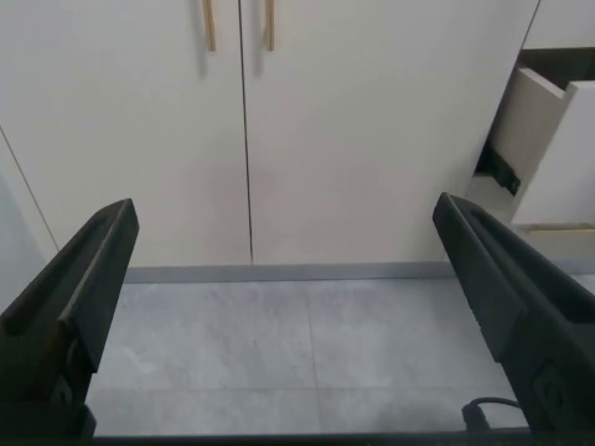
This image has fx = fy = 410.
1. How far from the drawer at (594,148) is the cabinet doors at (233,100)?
It's about 53.3 centimeters.
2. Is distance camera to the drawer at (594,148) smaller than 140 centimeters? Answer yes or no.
yes
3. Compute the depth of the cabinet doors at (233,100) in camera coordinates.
64.0 centimeters.
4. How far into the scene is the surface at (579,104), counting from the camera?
It's 56.4 centimeters away.
